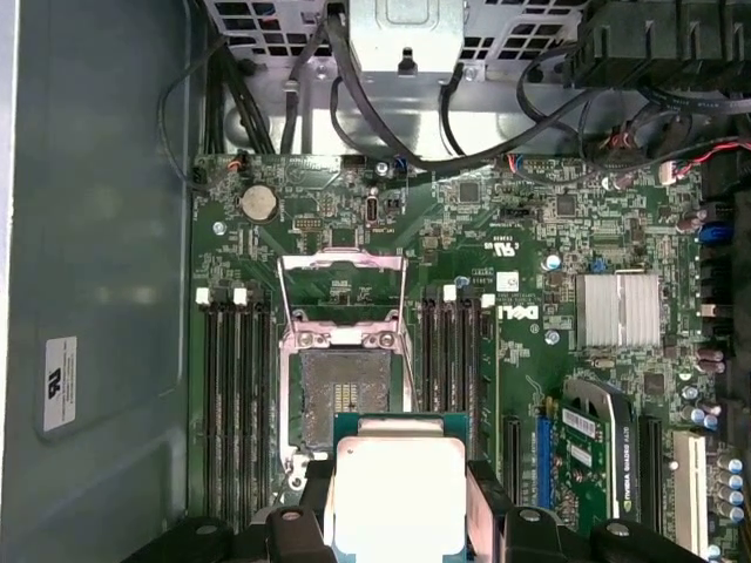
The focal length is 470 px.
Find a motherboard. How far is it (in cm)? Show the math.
Location: (360, 284)
Edge pixels: (191, 340), (723, 365)
Span in the image = √((723 − 191)² + (365 − 340)²) = 533 px
Actual span ≈ 30.4 cm
Depth = focal length × actual span ÷ span in the image = 470 × 30.4 ÷ 533 = 26.8 cm
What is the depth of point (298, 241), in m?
0.272
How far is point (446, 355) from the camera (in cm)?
26.7
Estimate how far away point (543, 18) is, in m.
0.243
